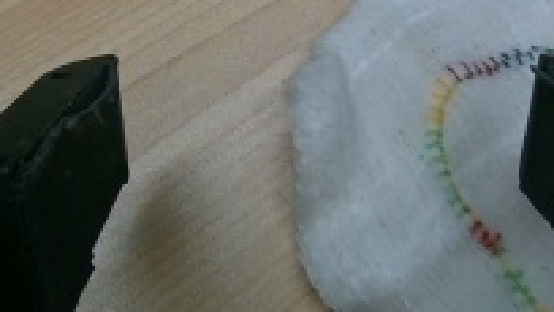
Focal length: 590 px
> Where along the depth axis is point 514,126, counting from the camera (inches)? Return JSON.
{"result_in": 4.5}
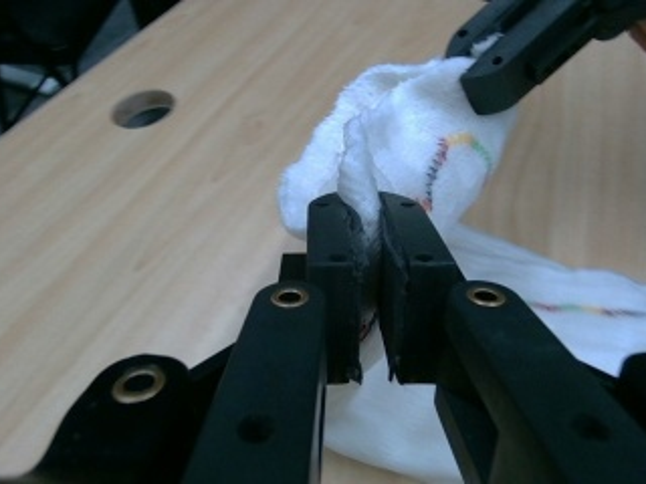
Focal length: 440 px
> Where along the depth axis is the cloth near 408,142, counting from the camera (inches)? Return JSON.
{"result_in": 5.4}
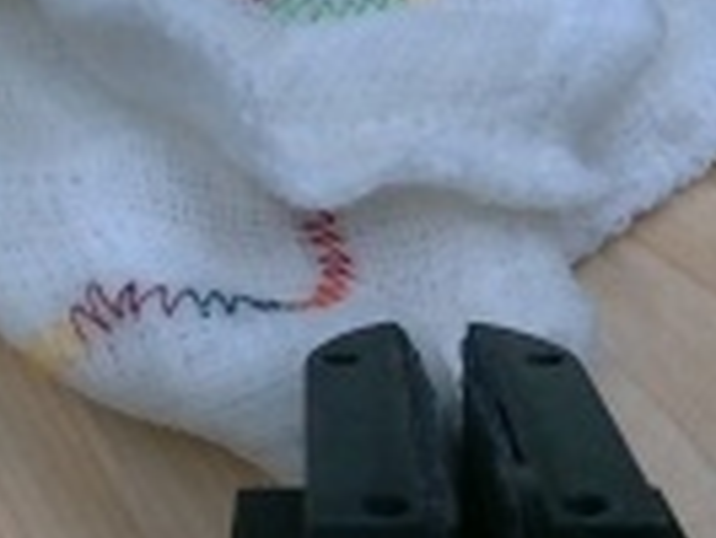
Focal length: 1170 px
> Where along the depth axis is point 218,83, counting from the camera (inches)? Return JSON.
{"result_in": 3.9}
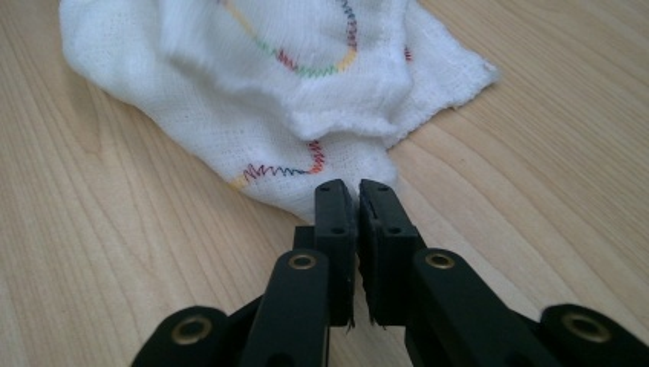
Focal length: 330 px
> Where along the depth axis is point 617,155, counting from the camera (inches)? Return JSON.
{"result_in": 5.6}
